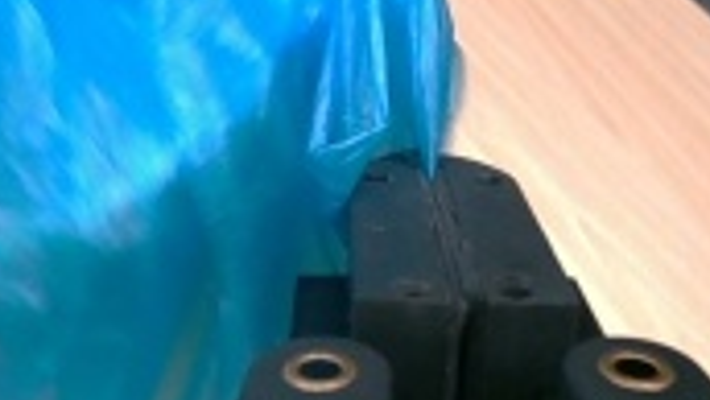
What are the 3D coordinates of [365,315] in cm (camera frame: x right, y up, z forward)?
(0.1, -1.0, 8.1)

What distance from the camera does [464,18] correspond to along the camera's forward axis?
1.755 feet

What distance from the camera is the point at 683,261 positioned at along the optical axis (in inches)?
17.34

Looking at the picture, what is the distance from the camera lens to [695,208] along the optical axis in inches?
18.12

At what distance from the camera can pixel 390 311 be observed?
80mm

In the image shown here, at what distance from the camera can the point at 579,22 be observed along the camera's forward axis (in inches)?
21.23

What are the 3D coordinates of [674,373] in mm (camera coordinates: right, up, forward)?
(25, -14, 72)

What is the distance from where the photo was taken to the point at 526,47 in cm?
52.3

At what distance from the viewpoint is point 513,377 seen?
8.1 centimetres

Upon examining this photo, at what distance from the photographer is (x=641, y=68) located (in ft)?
1.700

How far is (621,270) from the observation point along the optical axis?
0.435 metres
